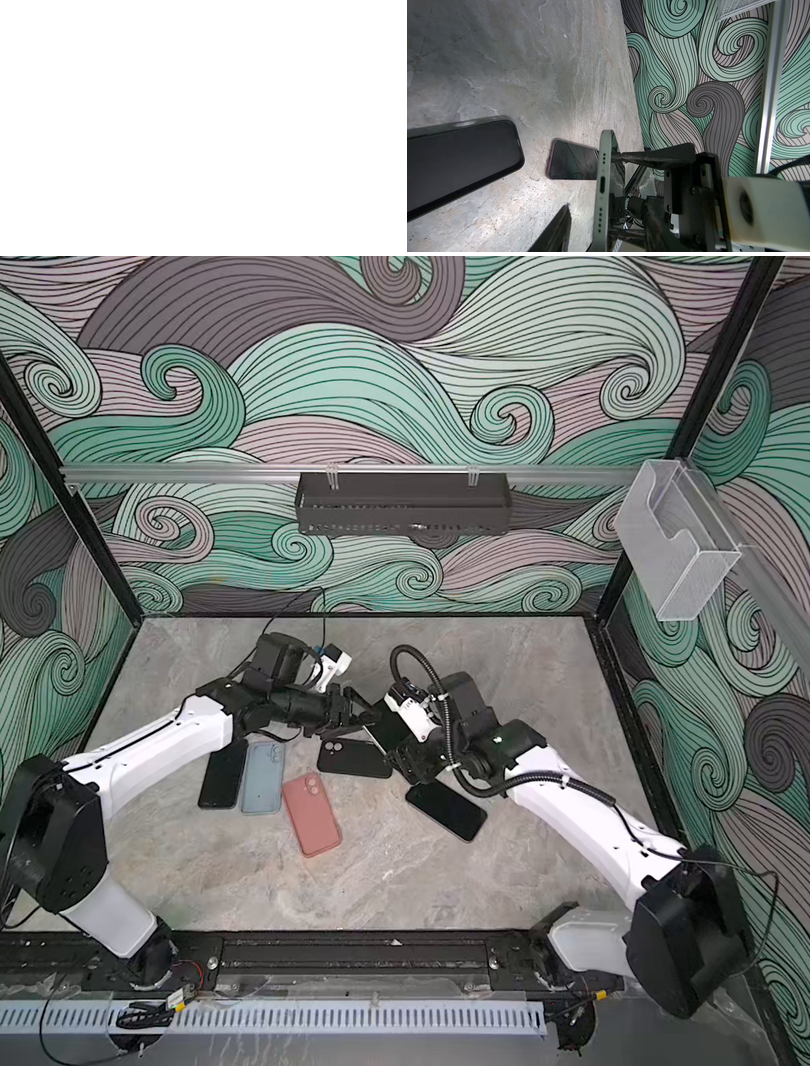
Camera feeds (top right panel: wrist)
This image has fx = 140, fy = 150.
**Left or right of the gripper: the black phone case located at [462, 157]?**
left

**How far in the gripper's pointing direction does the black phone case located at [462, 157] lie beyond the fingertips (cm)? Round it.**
8

